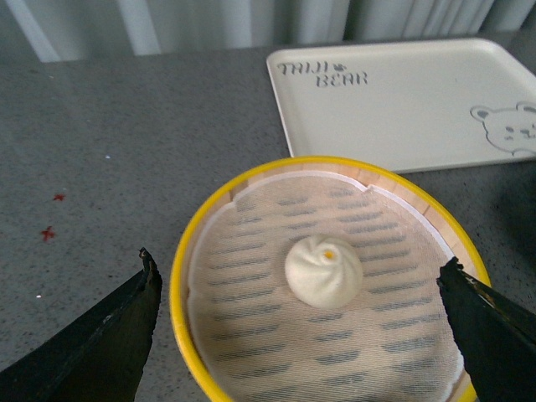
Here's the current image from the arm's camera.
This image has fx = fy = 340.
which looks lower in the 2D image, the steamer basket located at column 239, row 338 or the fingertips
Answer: the steamer basket located at column 239, row 338
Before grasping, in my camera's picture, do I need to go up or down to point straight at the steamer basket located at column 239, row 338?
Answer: down
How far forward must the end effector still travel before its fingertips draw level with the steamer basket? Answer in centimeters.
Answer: approx. 7.6 cm
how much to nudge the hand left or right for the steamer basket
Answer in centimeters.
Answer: left: 2.8 cm
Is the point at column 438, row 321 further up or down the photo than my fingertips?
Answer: down
